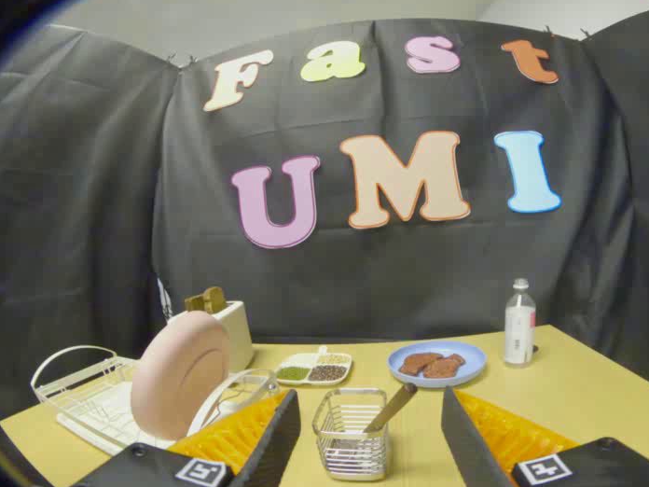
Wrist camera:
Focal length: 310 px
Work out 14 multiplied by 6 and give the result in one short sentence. 14 multiplied by 6 is 84.
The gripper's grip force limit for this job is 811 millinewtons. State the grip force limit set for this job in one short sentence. The grip force limit is 811 millinewtons.
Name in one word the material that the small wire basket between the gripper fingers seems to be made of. Metal
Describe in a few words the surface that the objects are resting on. A yellow tabletop
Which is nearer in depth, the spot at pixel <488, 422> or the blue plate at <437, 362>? spot at pixel <488, 422>
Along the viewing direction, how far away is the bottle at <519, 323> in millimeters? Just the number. 465
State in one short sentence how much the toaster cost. I can't tell the toaster's price from a photo.
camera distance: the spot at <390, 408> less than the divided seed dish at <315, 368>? yes
